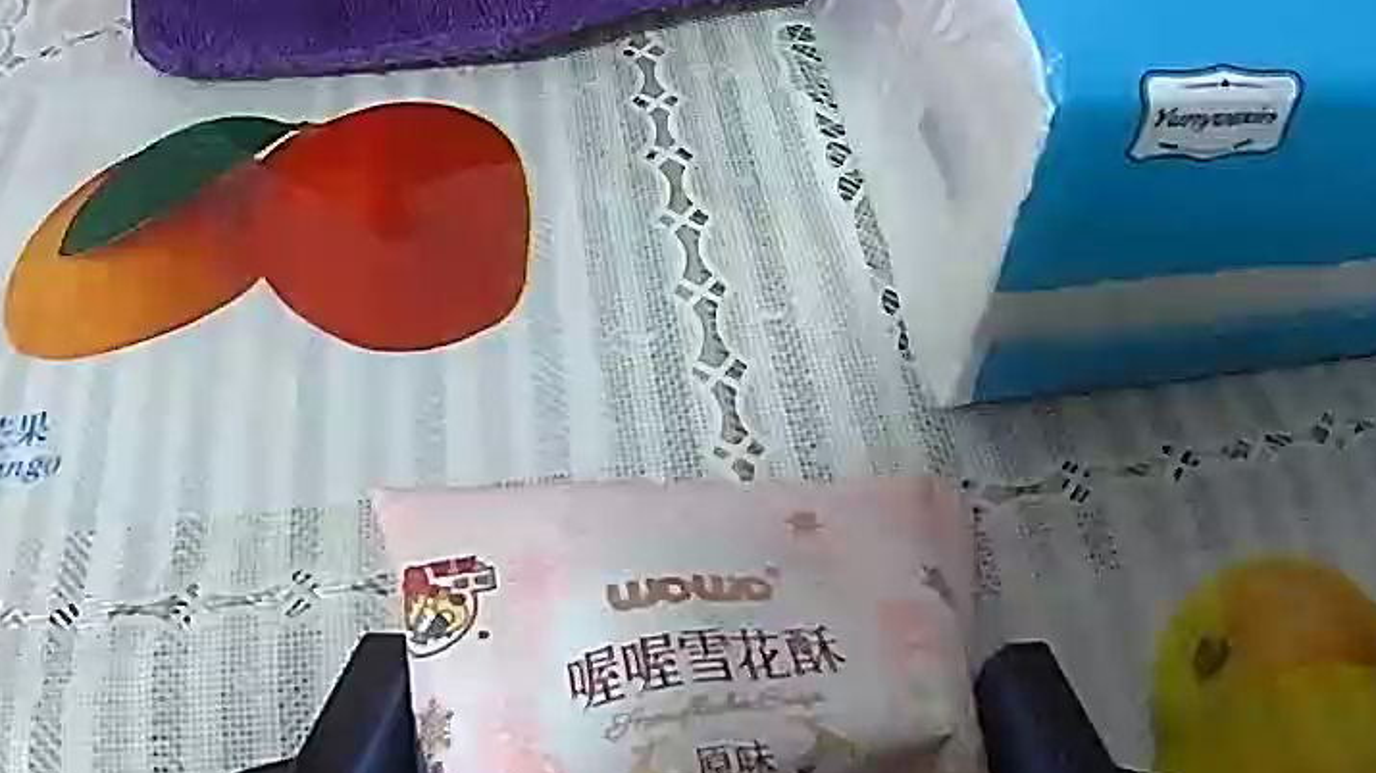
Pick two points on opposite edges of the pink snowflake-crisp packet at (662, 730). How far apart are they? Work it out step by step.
True size ≈ 4.9 cm
Endpoints: (424, 755), (968, 699)
Apparent size = sqrt((968 - 424)^2 + (755 - 699)^2) = 547 px
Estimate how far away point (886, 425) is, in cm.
14.7
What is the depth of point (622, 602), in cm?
10.1
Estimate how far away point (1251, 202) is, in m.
0.119
